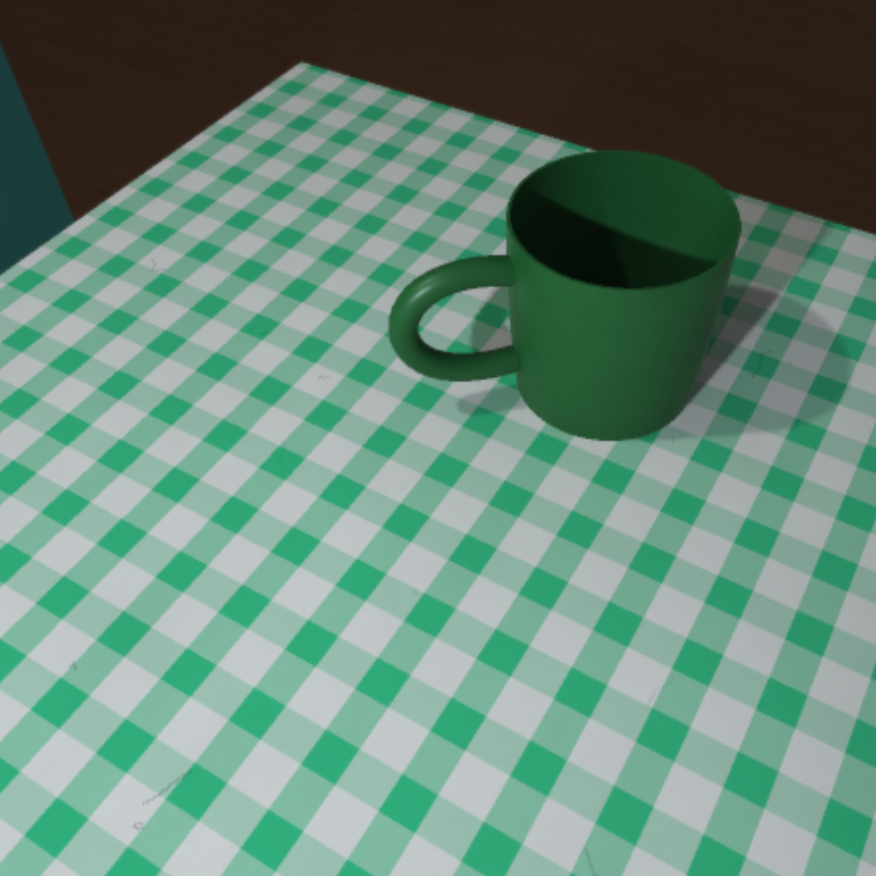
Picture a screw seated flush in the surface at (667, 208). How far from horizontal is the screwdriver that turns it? 1°.
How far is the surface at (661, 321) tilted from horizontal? 89°.
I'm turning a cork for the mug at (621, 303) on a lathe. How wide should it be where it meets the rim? 2.8in.
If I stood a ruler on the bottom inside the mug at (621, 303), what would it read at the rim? 2.7in.
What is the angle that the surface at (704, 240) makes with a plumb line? 2°.
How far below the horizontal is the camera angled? 49°.
